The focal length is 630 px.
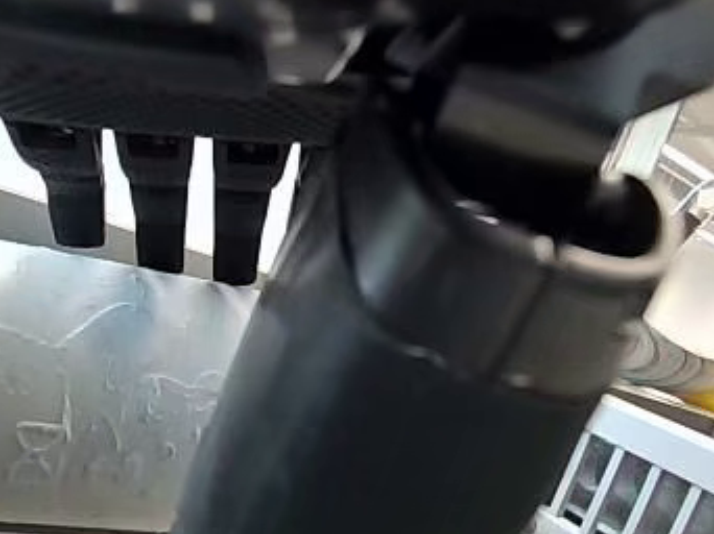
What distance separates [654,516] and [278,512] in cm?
31.3

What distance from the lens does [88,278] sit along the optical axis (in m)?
0.108

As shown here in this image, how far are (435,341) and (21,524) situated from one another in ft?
0.292

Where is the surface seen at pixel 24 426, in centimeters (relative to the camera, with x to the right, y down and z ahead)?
(-5.7, 2.7, 10.0)

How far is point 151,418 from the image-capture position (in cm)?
10.7

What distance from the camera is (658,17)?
2.22 inches

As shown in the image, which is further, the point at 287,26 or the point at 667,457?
the point at 667,457

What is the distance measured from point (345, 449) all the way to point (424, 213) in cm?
2.2

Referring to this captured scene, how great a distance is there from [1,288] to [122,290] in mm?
20

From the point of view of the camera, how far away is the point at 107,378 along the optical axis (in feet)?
0.345

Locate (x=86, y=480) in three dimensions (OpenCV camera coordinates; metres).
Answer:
(-0.046, 0.037, 0.102)

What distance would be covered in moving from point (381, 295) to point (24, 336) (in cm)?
7.6

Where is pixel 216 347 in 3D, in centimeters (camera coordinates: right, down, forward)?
(-2.7, 1.5, 11.5)

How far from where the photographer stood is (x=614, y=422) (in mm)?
349

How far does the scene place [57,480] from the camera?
0.101 meters

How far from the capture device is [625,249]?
0.058 metres

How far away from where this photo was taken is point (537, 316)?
0.178 ft

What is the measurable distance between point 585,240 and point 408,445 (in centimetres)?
2.4

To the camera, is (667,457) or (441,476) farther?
(667,457)

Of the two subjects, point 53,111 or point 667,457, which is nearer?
point 53,111

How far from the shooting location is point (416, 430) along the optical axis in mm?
55
